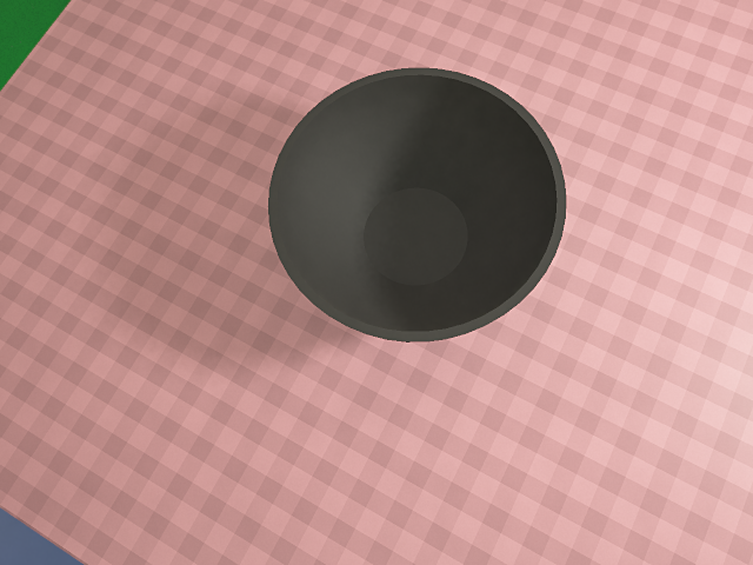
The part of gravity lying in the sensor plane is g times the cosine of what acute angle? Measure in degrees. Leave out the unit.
73
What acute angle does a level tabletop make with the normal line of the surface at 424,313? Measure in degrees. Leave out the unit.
40
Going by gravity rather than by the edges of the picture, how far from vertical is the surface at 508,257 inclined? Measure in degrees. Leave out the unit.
39
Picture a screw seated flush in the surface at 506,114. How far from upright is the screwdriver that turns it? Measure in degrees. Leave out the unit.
79
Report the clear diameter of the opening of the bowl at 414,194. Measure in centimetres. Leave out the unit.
13.7
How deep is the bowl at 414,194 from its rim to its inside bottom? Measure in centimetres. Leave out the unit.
5.6
